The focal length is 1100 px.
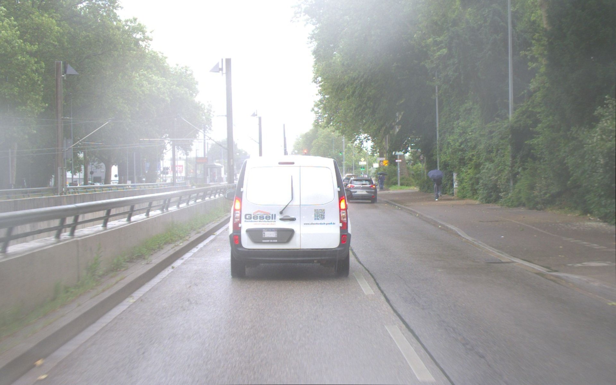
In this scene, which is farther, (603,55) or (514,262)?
(603,55)

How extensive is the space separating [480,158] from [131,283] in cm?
4686

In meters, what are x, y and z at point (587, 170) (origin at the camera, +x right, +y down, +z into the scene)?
(8.06, -0.52, 31.46)

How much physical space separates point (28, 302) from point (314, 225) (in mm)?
5439

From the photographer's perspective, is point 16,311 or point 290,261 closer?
point 16,311

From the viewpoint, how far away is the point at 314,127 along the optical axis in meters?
14.9

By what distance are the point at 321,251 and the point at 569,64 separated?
1918 centimetres

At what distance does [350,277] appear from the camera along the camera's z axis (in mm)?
15076

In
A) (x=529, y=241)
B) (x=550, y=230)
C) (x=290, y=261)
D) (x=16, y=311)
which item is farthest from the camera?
(x=550, y=230)

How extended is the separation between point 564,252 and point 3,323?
1406cm

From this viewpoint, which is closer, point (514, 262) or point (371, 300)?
point (371, 300)

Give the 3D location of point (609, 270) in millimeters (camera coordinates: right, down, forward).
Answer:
(4706, 1267, 17026)

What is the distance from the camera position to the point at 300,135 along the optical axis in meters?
15.1

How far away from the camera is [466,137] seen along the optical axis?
61.3 m

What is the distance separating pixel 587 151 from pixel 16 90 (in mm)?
55081

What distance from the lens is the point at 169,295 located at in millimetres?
14535

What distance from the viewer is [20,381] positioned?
801 cm

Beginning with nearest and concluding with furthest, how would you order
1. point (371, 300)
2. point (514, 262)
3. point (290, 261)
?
point (371, 300) → point (290, 261) → point (514, 262)

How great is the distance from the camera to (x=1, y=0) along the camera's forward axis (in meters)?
79.3

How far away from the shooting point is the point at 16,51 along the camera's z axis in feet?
259

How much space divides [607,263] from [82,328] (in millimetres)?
10937

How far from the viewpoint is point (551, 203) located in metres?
39.3

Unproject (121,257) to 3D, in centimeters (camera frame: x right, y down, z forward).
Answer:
(-270, 99, 1604)
